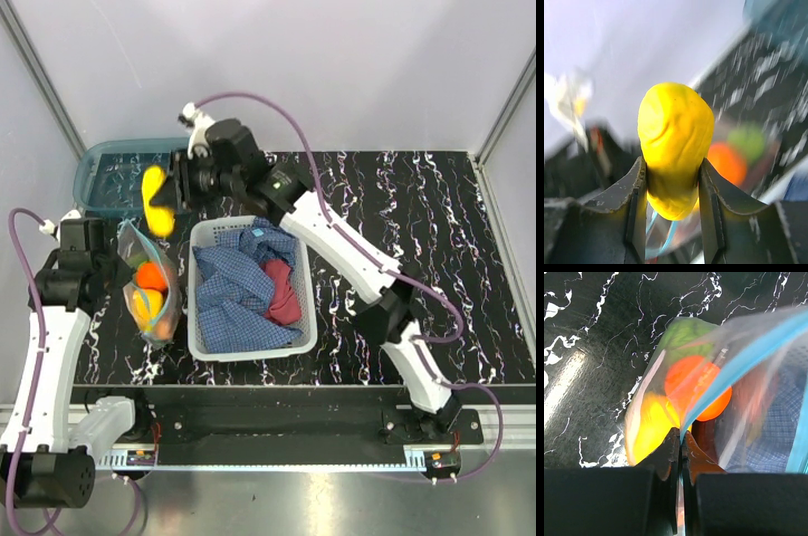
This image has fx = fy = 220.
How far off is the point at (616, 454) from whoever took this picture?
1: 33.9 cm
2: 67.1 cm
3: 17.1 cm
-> 1: 33.9 cm
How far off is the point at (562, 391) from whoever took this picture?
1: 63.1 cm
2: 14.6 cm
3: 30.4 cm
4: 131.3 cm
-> 3: 30.4 cm
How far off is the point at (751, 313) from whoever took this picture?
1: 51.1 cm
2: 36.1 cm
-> 2: 36.1 cm
